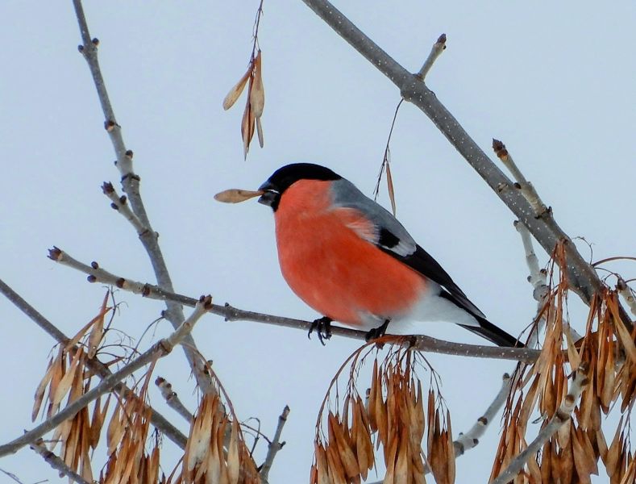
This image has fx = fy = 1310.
the dried seed pod seen at (257, 88) length - 3.1 centimeters
object width the dried seed pod seen at (257, 88) - 0.7 centimeters
the thin twig seen at (291, 323) max extent - 22.4 centimeters
the bullfinch seen at (360, 260) length estimate - 18.1 centimeters
camera-to-thin twig seen at (291, 323) distance - 62.0 centimeters
nearer the camera, the dried seed pod seen at (257, 88) or the bullfinch seen at (360, 260) - The dried seed pod
